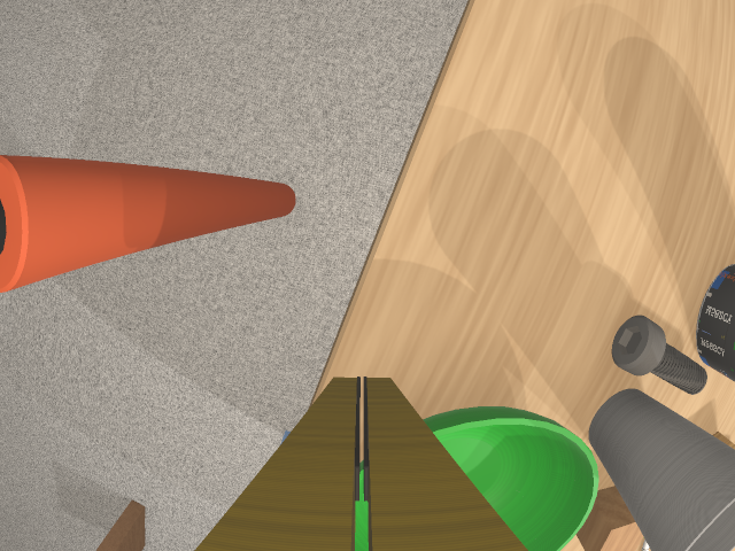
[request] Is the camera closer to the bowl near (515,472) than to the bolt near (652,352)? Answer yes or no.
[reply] No.
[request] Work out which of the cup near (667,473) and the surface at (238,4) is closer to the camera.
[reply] cup near (667,473)
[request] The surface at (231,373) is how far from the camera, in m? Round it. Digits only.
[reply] 1.07
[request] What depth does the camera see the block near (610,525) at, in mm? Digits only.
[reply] 172
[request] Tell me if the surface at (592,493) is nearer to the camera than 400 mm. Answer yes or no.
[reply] Yes.
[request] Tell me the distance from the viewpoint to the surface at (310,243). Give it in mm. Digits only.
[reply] 985
